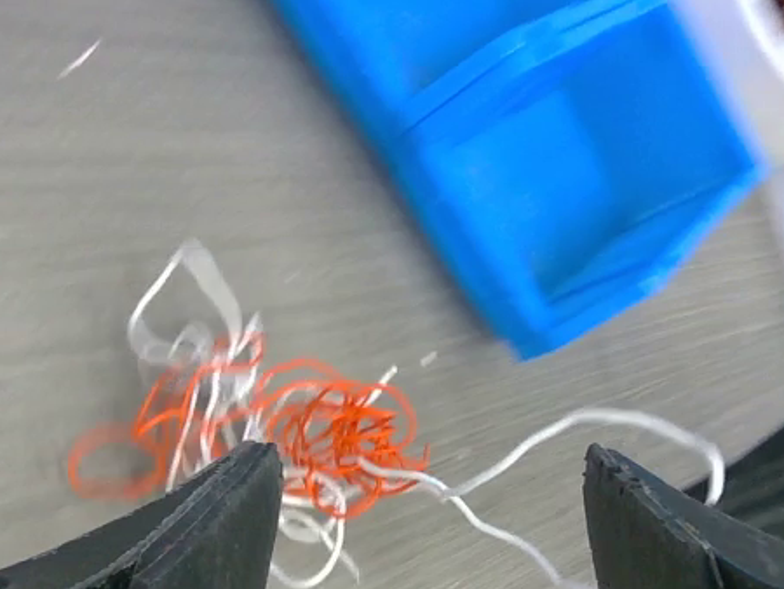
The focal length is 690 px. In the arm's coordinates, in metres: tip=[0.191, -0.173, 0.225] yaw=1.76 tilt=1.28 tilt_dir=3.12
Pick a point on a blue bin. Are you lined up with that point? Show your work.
Blue bin: pixel (520, 58)
Where the gripper would land if it went straight down: (169, 538)
Offset right in the image ≈ 0.113 m
Offset up in the image ≈ 0.241 m
Image right, in the arm's axes = (cos(yaw), sin(yaw)) = (cos(1.76), sin(1.76)) = (-0.188, 0.982)
Image up, in the arm's axes = (-sin(yaw), cos(yaw)) = (-0.982, -0.188)
Move = offset right * image right + offset up * image up = 0.113 * (-0.188, 0.982) + 0.241 * (-0.982, -0.188) = (-0.258, 0.066) m
Target = tip + move = (0.191, -0.173) + (-0.258, 0.066) = (-0.067, -0.107) m
Distance to move = sqrt((-0.258)^2 + 0.066^2) = 0.266 m
Lined up (within 0.02 m)? 0.266 >= 0.02, so no
